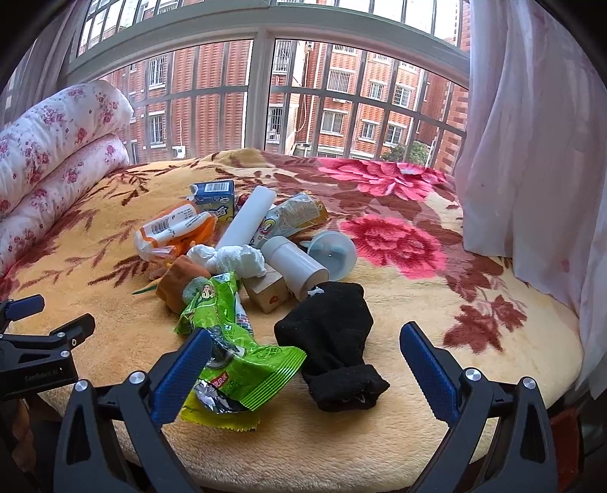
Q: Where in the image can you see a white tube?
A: (249, 220)
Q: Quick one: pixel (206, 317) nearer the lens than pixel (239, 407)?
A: no
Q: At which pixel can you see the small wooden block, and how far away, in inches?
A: (268, 292), 9 inches
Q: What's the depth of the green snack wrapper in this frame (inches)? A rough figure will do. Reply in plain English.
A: The camera is separated from the green snack wrapper by 5 inches.
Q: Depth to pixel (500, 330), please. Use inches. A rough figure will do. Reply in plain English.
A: The z-distance from the camera to pixel (500, 330) is 9 inches.
